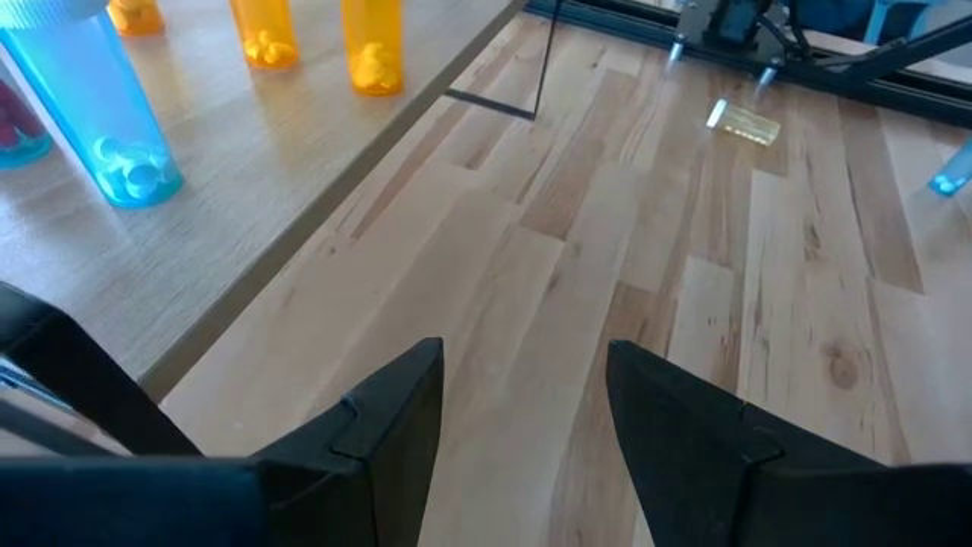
Gripper-frame vertical error to the yellow bottle at pixel <268, 38>? Measure in cm. Reply in plain English. -> 8.0 cm up in the wrist view.
Is the gripper currently to the right of the yellow bottle at pixel <268, 38>, so that it must move left? -> Yes.
Approach-axis distance from fingertips to the yellow bottle at pixel <268, 38>, please. Measure in cm. Reply in plain English. -> About 13.2 cm along the axis.
